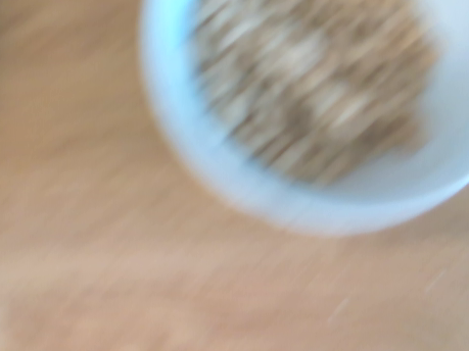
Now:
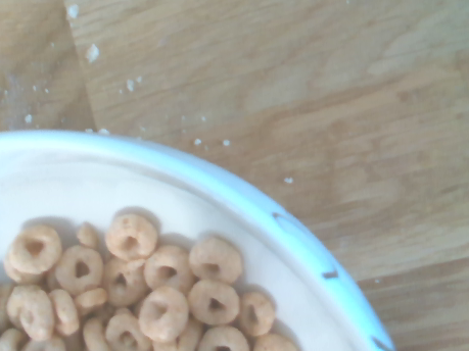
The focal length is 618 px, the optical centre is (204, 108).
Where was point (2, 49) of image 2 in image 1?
out of view
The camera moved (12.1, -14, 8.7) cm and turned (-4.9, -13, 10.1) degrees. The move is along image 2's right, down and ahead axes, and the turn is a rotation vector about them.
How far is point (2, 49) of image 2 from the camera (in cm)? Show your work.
Same point in image 1: out of view, so can't triangulate
Depth ≈ 18.7 cm
